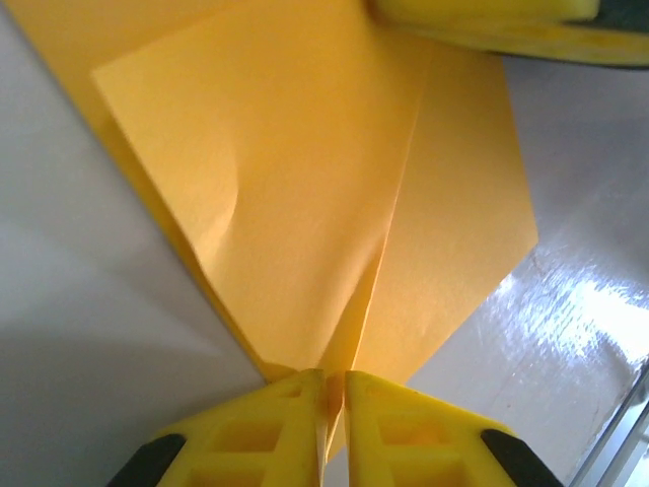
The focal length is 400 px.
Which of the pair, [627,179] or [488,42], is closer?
[488,42]

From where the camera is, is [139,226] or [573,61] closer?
[139,226]

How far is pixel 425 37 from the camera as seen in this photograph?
3.54 inches

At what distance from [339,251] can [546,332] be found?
0.351ft

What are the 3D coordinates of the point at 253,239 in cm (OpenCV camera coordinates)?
(-1.4, -0.1, 7.8)

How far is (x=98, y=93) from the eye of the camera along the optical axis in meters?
0.06

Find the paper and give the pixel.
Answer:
(305, 183)

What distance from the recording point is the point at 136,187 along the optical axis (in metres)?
0.07

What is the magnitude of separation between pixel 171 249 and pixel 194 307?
0.040 feet

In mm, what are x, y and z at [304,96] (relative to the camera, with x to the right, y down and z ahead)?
(-4, -28, 77)

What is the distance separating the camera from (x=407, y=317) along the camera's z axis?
0.348 feet

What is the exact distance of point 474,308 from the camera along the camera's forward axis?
0.401 ft

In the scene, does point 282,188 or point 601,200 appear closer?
point 282,188

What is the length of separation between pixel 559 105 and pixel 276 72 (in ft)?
0.34

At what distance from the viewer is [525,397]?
151 mm

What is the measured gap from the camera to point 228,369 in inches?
3.16

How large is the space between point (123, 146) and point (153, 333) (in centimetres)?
3.2

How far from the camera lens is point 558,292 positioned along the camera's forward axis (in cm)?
15.0
